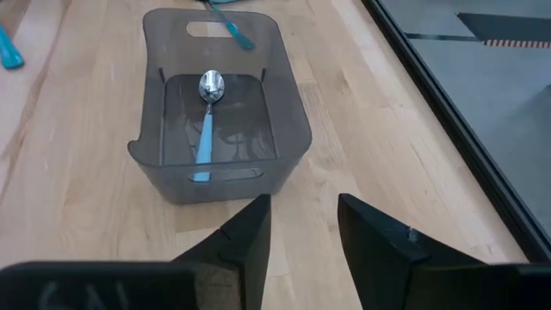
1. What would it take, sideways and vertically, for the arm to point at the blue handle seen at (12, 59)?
30.9 cm left; 4.8 cm up.
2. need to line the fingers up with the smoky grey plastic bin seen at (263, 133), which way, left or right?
Left.
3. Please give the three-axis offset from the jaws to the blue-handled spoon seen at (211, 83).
8.9 cm left; 2.2 cm up; 24.1 cm forward.
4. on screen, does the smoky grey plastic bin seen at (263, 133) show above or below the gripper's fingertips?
Above.
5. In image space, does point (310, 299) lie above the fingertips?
No.
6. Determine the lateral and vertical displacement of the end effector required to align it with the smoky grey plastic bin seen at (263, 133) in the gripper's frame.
2.8 cm left; 3.2 cm down.
